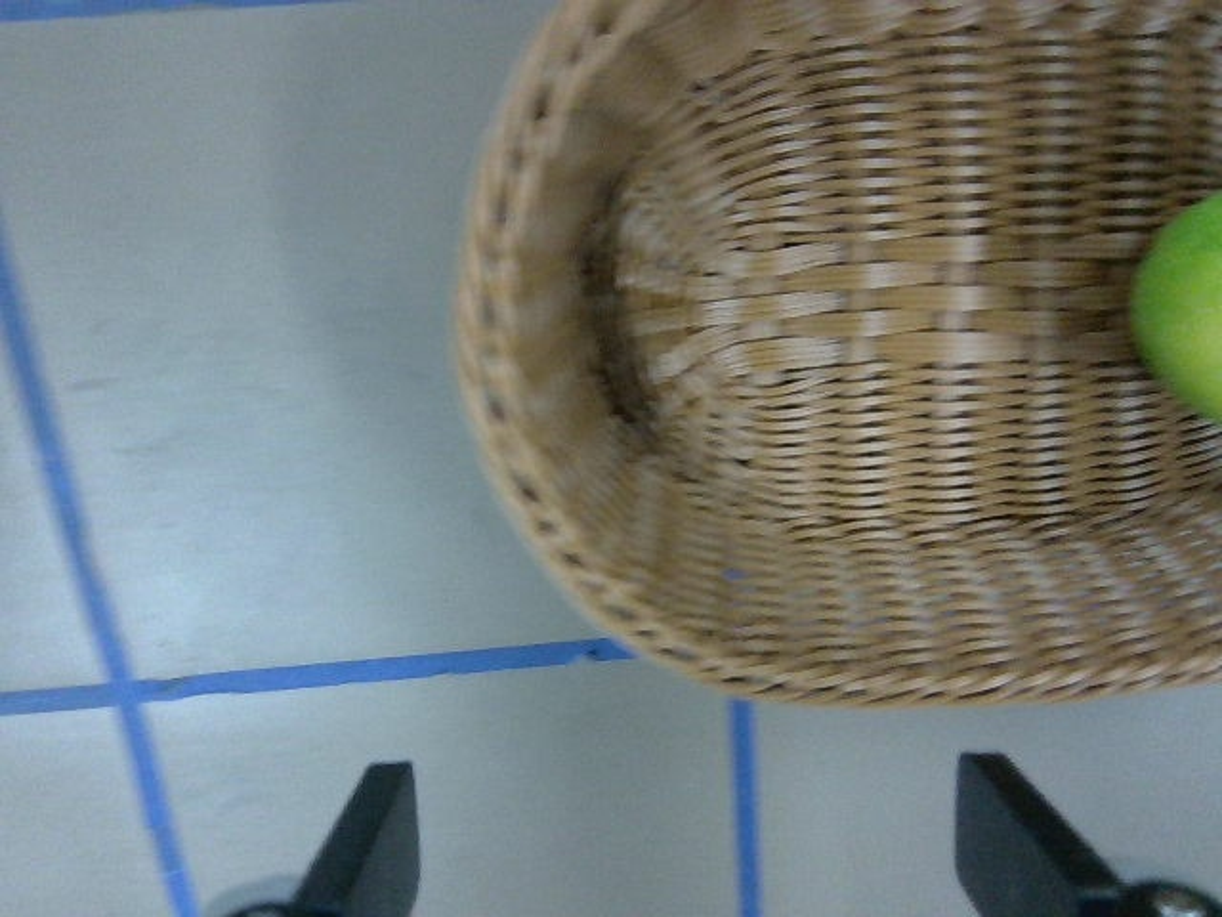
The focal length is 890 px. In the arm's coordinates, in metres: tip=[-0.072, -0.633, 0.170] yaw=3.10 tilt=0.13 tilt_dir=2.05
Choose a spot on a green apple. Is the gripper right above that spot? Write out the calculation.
Green apple: pixel (1177, 287)
Going straight down, the gripper lands at: (630, 565)
Offset right in the image ≈ 0.169 m
Offset up in the image ≈ 0.080 m
Image right, in the arm's axes = (cos(yaw), sin(yaw)) = (cos(3.10), sin(3.10)) = (-0.999, 0.042)
Image up, in the arm's axes = (-sin(yaw), cos(yaw)) = (-0.042, -0.999)
Move = offset right × image right + offset up × image up = 0.169 × (-0.999, 0.042) + 0.080 × (-0.042, -0.999) = (-0.172, -0.073) m
New position = tip + move = (-0.072, -0.633) + (-0.172, -0.073) = (-0.244, -0.706) m
Length of the move = √((-0.172)² + (-0.073)²) = 0.187 m
Lined up (within 0.02 m)? 0.187 ≥ 0.02, so no
